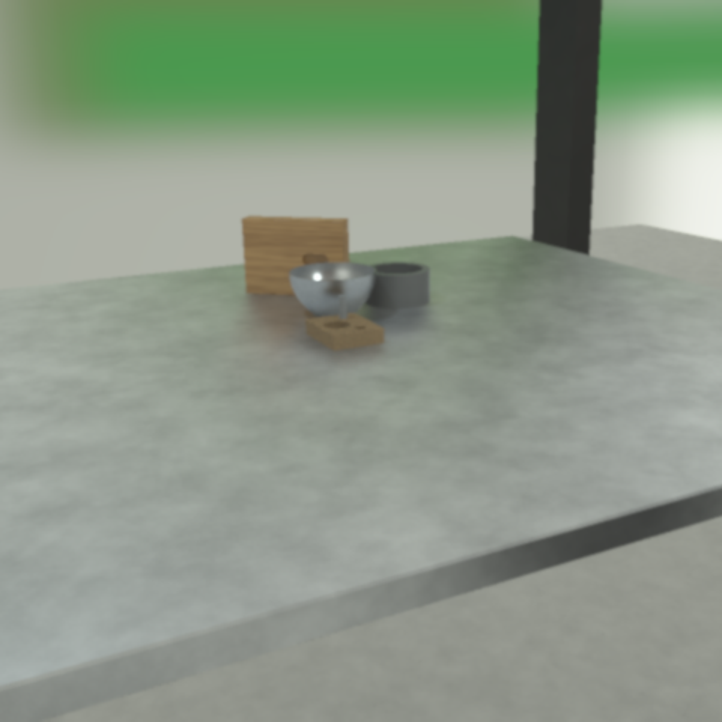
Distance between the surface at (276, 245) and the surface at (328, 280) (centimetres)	19.9
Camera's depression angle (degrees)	17
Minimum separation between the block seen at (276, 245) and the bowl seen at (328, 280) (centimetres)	3.3
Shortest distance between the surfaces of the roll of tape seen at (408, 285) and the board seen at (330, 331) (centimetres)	10.5
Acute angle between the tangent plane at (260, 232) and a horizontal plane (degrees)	90
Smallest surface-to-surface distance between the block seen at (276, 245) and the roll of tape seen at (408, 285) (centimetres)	3.3
